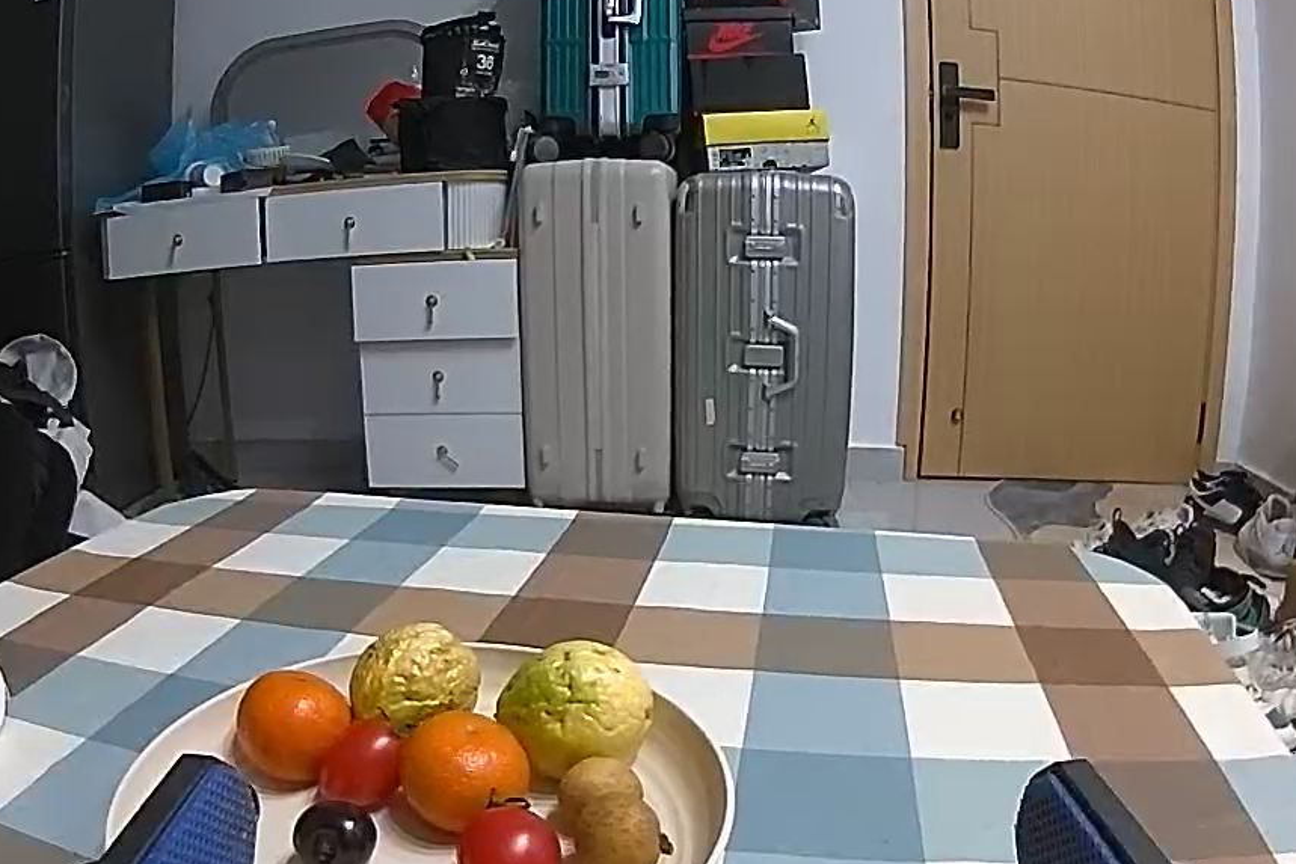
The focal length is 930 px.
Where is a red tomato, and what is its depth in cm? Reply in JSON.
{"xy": [504, 849], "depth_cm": 24.4}
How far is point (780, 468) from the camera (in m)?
1.804
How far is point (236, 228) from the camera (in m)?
1.750
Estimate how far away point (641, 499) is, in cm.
187.4
